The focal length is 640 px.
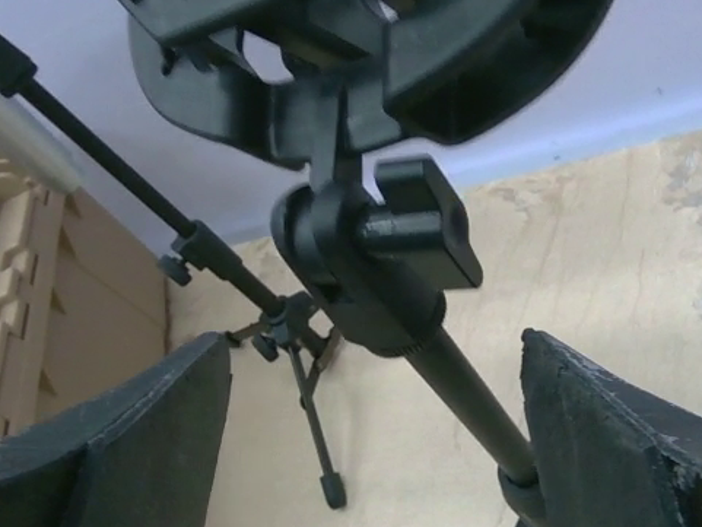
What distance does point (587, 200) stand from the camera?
17.10 inches

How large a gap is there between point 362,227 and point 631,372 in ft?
0.96

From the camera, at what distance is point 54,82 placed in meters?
0.53

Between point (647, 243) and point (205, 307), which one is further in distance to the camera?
point (205, 307)

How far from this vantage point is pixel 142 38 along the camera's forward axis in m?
0.14

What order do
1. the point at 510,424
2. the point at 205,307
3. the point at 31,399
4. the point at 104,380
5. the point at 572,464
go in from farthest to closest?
1. the point at 205,307
2. the point at 104,380
3. the point at 31,399
4. the point at 510,424
5. the point at 572,464

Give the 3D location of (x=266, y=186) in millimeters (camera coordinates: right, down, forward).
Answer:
(-78, -72, 594)

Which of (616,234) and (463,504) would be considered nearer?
(463,504)

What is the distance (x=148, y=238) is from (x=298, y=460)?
1.100 feet

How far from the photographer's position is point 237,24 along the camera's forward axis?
113mm

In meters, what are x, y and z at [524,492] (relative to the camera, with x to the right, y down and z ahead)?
(0.055, 0.072, 0.197)

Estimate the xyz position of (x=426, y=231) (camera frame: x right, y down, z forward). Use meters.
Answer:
(0.012, -0.005, 0.103)

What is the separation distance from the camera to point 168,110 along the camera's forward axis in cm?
13.3

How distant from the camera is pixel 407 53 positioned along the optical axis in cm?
10.1

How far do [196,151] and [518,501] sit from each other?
1.498ft

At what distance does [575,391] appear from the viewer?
0.349ft

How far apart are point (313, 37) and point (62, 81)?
1.583 feet

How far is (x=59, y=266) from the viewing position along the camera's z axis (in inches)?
18.71

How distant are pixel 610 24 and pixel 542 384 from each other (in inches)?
14.21

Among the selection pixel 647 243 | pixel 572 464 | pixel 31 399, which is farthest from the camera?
pixel 647 243

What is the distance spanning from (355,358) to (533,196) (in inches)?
6.96

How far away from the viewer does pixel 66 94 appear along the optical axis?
0.54 meters

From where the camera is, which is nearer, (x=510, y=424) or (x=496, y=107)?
(x=496, y=107)
